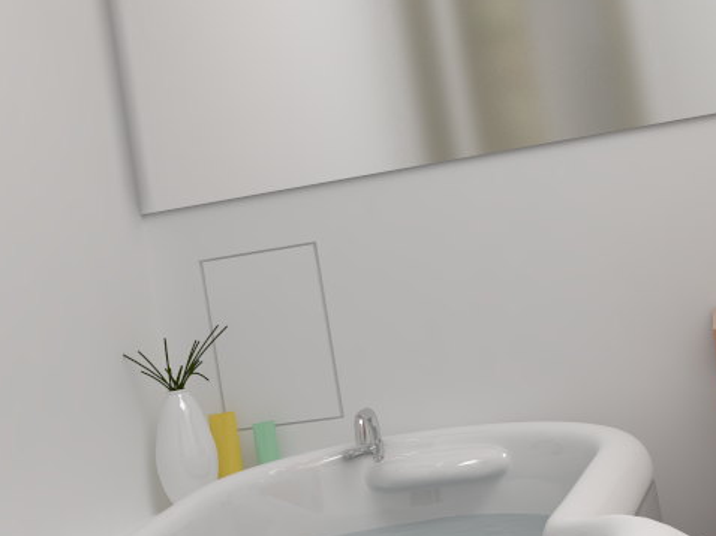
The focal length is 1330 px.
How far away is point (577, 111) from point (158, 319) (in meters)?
0.90

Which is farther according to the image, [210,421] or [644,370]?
[210,421]

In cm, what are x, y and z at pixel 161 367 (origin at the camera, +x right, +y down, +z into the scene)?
(-38, 19, 258)

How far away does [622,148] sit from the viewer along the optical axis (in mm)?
2359

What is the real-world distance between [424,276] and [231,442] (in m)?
0.49

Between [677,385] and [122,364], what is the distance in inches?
39.0

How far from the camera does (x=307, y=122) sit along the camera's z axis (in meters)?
2.49

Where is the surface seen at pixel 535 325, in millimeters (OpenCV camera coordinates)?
(319, 102, 2416)

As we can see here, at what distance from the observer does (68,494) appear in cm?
217

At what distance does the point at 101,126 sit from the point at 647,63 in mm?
1008

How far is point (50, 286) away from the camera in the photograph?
86.7 inches

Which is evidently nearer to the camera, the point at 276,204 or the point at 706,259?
the point at 706,259

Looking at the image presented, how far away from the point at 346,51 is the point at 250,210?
1.17 feet

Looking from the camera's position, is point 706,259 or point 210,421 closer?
point 706,259

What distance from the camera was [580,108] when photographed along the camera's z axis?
2.36 meters

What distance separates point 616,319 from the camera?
2381mm

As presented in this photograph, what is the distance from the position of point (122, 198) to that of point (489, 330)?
74cm

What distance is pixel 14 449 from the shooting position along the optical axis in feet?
6.64

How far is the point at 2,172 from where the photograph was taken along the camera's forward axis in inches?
82.7

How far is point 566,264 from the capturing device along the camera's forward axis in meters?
2.40

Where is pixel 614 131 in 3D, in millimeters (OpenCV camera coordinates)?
(455, -244, 2354)
